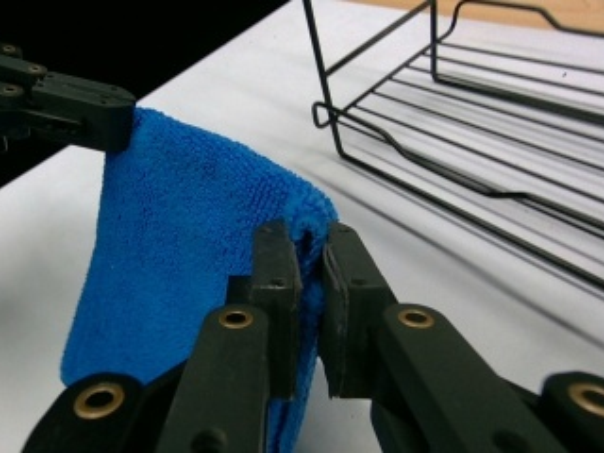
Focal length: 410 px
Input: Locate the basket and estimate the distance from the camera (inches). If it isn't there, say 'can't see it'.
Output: column 510, row 142, 10.7 in
